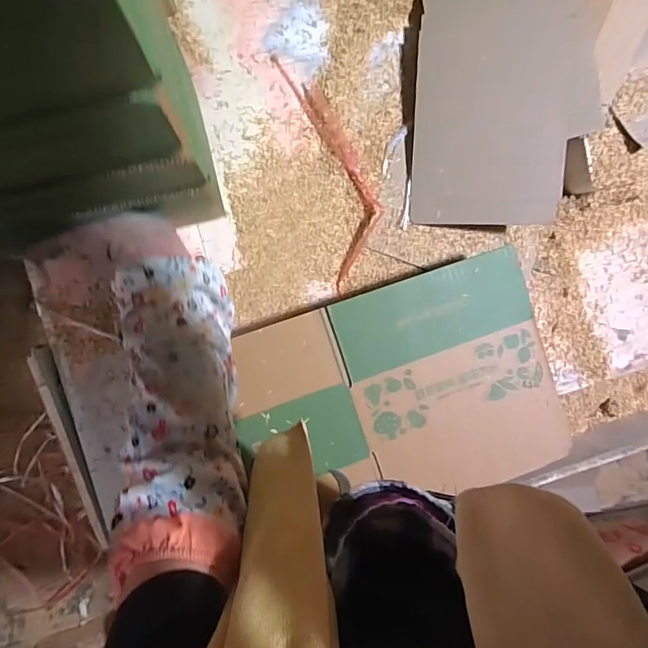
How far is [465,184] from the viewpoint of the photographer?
60.1 centimetres

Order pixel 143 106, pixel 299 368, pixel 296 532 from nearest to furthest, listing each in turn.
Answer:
pixel 143 106 → pixel 296 532 → pixel 299 368

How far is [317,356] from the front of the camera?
0.54 m

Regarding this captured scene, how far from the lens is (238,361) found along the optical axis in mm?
524

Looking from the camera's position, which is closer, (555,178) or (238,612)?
(238,612)

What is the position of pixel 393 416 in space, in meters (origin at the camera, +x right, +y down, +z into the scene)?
(0.082, 0.110, 0.541)

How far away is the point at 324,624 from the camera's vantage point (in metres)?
0.22

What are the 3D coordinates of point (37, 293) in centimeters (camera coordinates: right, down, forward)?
(-35.9, -3.9, 57.2)

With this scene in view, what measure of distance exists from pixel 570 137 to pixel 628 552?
47.25 inches

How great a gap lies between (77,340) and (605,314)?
736 mm

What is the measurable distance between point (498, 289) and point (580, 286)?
7.44 inches

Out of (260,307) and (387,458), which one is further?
(260,307)

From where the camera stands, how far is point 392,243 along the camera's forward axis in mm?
617

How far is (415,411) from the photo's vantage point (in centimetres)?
54.5

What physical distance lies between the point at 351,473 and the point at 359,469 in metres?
0.01

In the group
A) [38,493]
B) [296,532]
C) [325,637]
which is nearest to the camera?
[325,637]

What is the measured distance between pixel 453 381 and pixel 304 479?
0.27 m

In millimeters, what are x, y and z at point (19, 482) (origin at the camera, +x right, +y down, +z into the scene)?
(-827, 430, 1236)

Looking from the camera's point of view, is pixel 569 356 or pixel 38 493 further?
pixel 38 493

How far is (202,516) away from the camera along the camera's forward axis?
0.979 feet

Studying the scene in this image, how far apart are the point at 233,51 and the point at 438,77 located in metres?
0.27

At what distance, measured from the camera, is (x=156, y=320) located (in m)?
0.39

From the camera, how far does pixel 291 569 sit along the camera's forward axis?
26.1 centimetres
